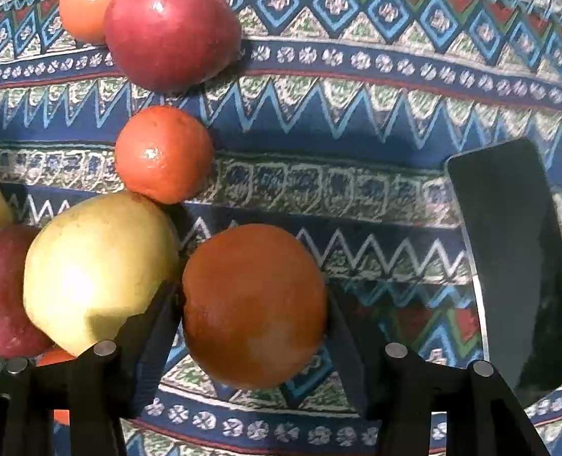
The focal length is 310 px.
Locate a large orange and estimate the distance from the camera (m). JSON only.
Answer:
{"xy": [254, 305], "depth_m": 0.093}

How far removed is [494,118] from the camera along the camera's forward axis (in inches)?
5.89

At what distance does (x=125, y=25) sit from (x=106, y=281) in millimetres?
109

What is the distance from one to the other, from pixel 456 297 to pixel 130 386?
0.15 m

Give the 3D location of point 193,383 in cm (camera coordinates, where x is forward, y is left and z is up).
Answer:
(14.2, 4.3, -8.1)

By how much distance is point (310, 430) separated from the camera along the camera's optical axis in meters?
0.13

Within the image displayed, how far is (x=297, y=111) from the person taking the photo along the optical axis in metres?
0.16

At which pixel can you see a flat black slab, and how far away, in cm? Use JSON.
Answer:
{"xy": [512, 264], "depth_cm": 13.5}

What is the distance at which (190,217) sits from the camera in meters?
0.16

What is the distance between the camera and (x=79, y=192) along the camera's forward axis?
0.16 m

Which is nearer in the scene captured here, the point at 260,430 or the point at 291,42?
the point at 260,430

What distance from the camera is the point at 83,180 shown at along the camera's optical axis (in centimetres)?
16.0

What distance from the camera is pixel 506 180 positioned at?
140mm

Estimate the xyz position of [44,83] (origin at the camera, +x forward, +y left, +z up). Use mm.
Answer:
(162, 172, 105)

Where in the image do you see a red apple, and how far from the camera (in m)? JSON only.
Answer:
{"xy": [171, 24], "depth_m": 0.103}

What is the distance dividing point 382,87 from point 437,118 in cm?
3.6

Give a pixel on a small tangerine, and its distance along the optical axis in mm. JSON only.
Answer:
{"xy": [163, 153], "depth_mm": 122}

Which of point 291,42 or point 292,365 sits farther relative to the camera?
point 291,42

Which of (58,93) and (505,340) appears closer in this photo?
(505,340)

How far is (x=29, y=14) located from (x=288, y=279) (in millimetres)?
300

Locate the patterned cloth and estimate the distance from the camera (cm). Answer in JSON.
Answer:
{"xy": [365, 128], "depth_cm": 15.7}

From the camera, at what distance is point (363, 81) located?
0.16 meters
